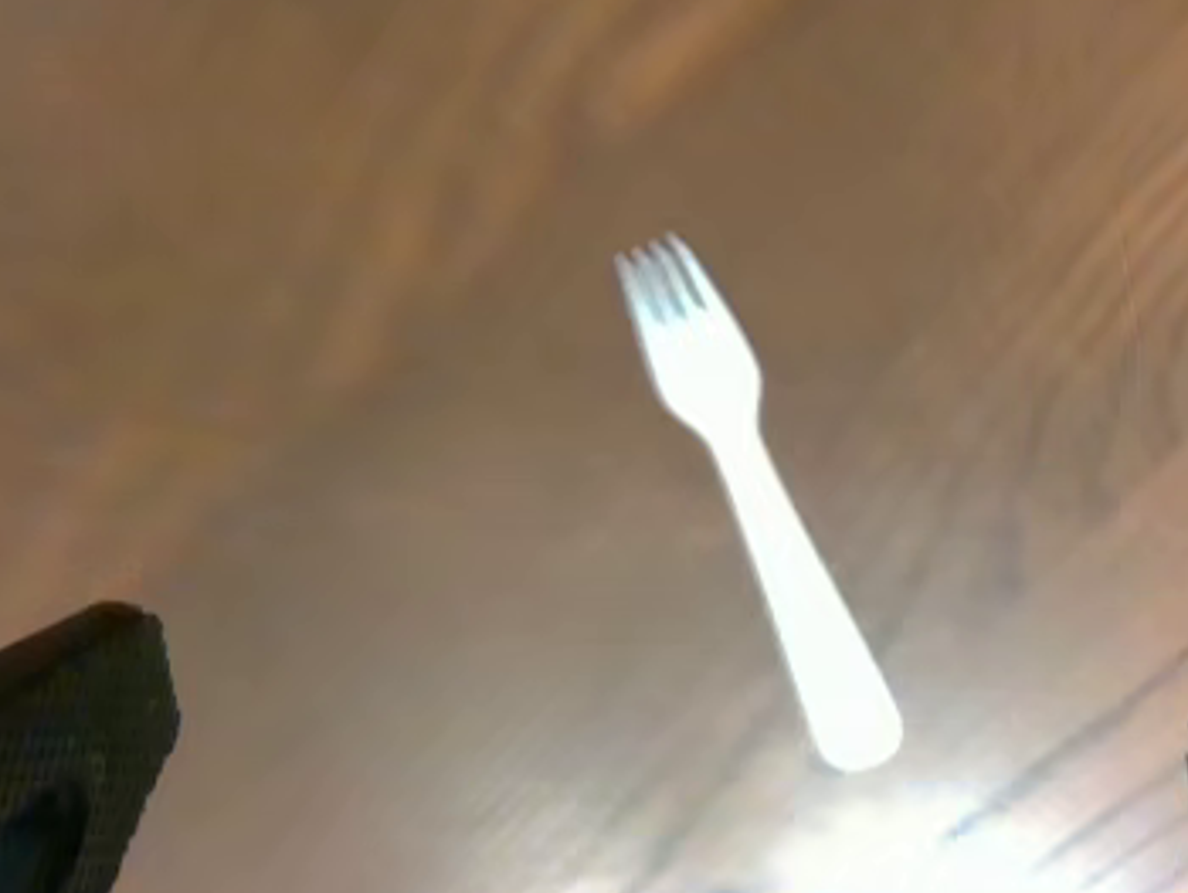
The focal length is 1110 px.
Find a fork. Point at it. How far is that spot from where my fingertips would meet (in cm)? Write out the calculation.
Where the fingertips would meet: pixel (673, 706), depth ≈ 9.5 cm
Fork: pixel (697, 351), depth ≈ 31.1 cm
Forward = object depth - fingertip depth = 31.1 - 9.5 = 21.6 cm
Right of the fingertips ≈ 0.6 cm
Down from the fingertips ≈ -2.1 cm
Distance = √(forward² + right² + down²) = √(21.6² + 0.6² + (-2.1)²) = 21.7 cm
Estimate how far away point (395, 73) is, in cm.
30.8
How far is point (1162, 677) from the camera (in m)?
0.318
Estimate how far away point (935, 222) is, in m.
0.314
